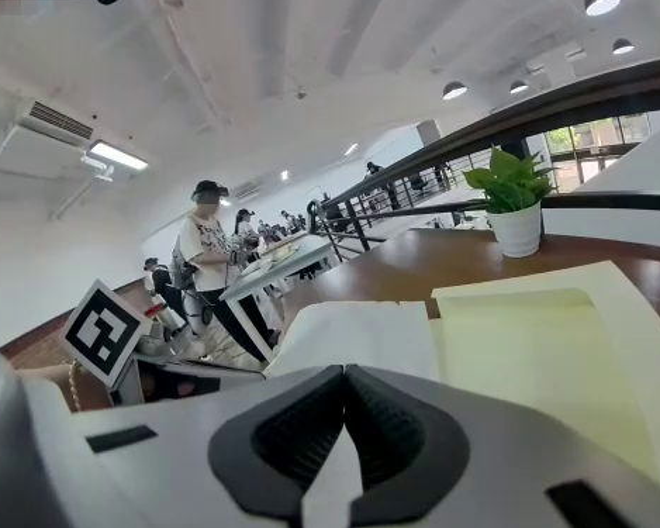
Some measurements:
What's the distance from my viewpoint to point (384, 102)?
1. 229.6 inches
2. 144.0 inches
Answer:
2.
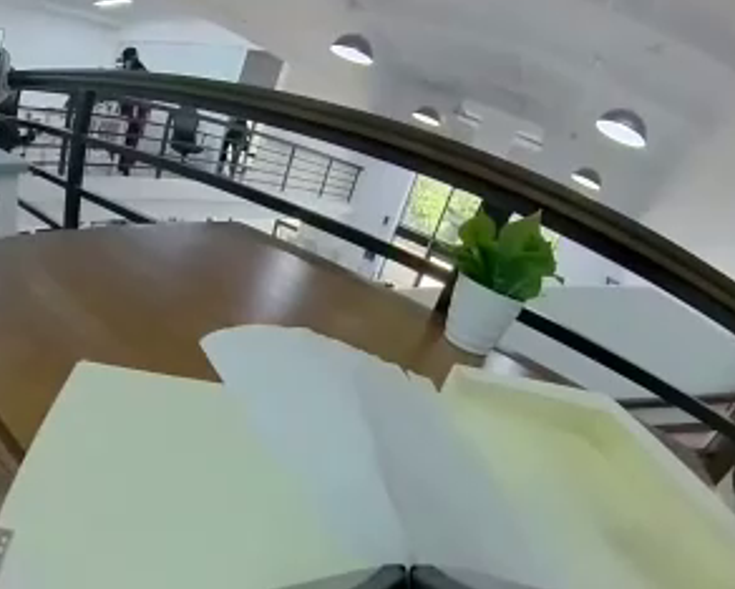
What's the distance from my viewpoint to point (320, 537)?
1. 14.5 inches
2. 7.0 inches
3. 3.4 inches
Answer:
2.
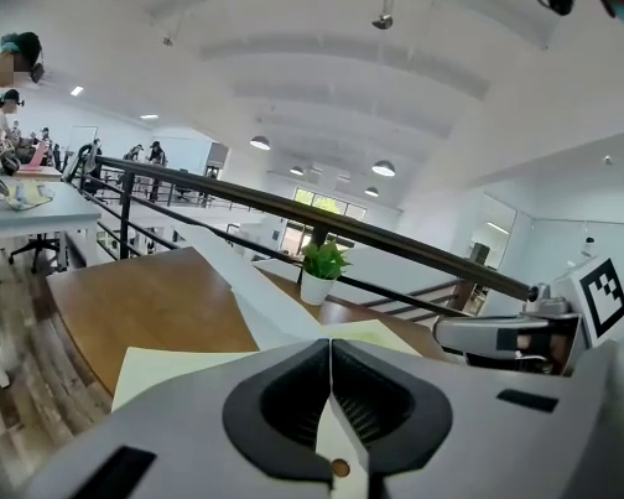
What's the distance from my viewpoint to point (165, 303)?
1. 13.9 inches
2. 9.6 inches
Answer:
1.
